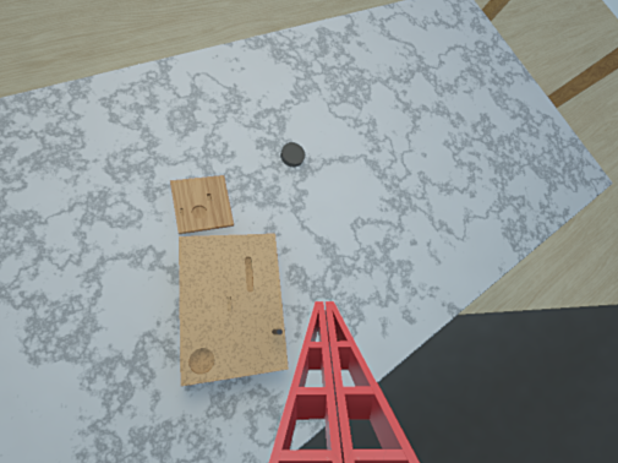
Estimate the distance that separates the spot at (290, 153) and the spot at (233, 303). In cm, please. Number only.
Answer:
25.4
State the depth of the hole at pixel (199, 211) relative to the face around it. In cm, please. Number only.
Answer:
0.6
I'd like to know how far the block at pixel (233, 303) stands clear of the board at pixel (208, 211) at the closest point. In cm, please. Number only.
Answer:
1.5
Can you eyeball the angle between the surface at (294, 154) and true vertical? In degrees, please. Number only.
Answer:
90
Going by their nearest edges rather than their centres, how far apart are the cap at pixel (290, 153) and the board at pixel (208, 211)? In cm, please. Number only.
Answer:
9.8
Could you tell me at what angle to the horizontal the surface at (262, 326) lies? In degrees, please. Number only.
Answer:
0
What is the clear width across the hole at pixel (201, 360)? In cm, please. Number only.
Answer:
2.8
